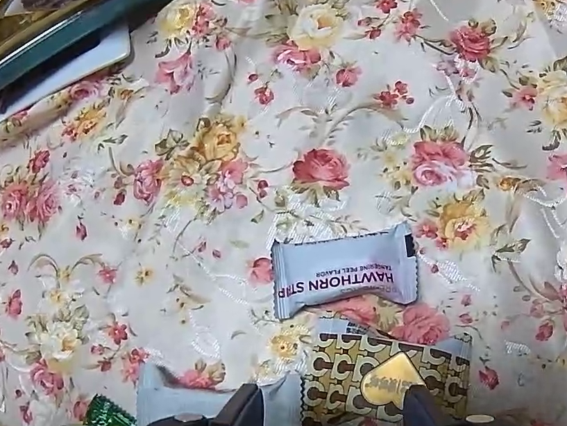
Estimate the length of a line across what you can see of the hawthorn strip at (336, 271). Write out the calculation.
Actual span ≈ 6.2 cm
Edge pixels: (273, 279), (418, 262)
Span in the image = √((418 - 273)² + (279 - 262)²) = 146 px
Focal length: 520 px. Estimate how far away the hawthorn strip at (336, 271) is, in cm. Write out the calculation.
Depth = focal length × actual span / span in the image = 520 × 6.2 / 146 = 22.1 cm
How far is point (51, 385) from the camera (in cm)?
24.3
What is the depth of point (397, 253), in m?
0.219
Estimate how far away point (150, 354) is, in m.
0.236
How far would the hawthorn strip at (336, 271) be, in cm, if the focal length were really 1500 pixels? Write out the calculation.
Depth = focal length × actual span / span in the image = 1500 × 6.2 / 146 = 63.7 cm
